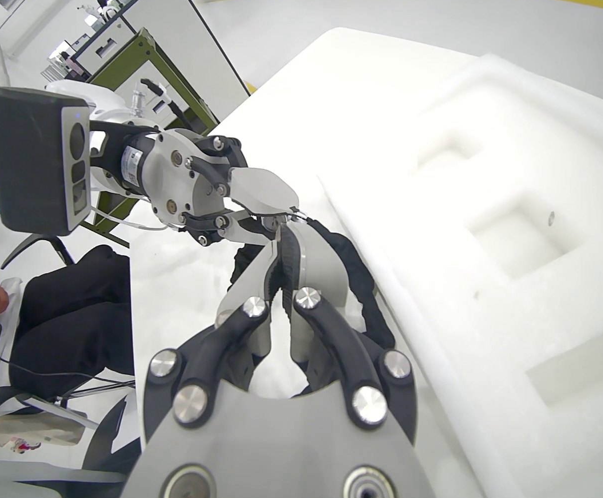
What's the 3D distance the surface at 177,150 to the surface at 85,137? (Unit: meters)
0.06 meters
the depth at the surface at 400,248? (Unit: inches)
8 inches
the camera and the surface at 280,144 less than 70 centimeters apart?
Yes
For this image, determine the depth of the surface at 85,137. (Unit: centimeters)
12 centimeters
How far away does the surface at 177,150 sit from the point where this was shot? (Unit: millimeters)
167 millimeters
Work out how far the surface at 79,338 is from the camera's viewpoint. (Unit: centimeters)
49 centimeters
